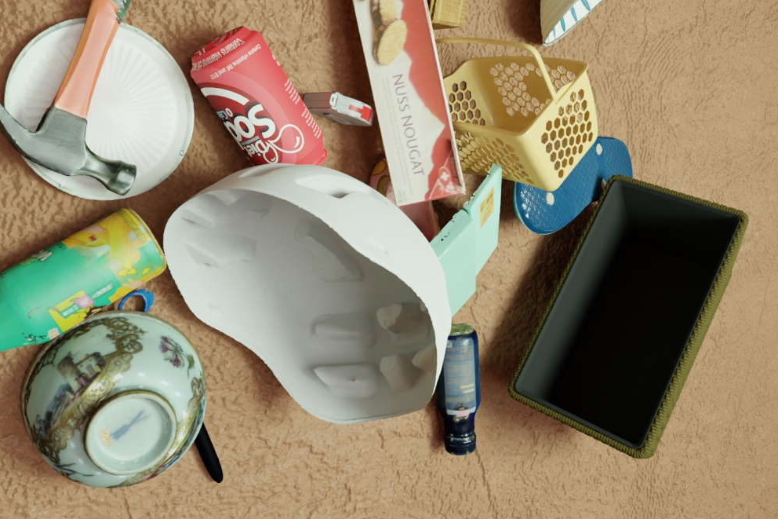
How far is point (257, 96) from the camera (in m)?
0.65
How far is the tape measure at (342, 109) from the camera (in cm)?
74.2
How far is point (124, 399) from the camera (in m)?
0.58
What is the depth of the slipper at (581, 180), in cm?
95.3
